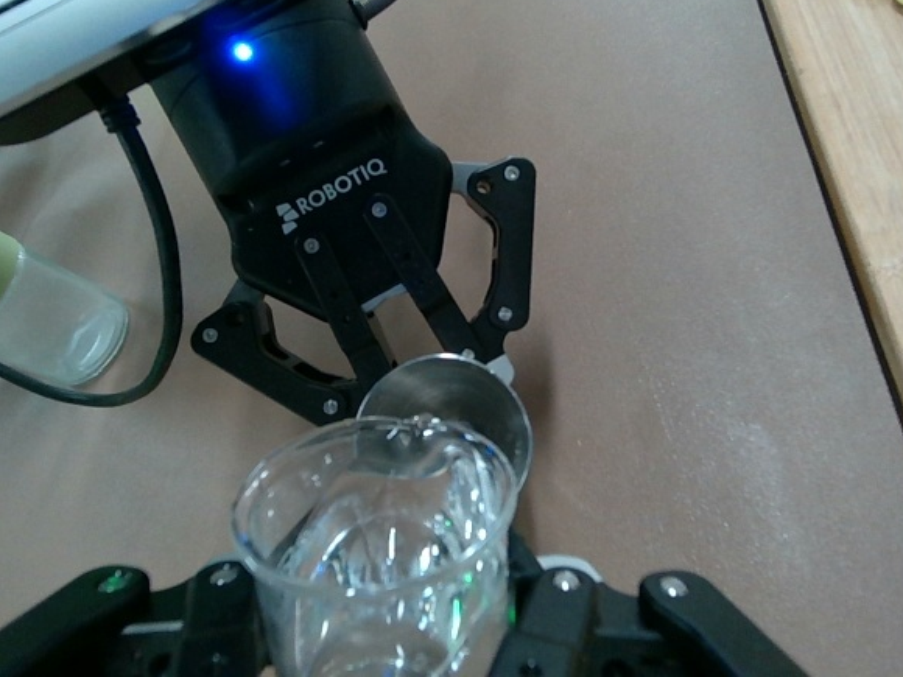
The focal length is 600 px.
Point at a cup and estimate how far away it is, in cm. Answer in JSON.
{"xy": [444, 385], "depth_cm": 18.3}
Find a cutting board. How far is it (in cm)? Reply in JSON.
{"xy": [863, 58], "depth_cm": 27.1}
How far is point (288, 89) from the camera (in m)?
0.164
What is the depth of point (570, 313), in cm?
29.2
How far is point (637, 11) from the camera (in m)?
0.369
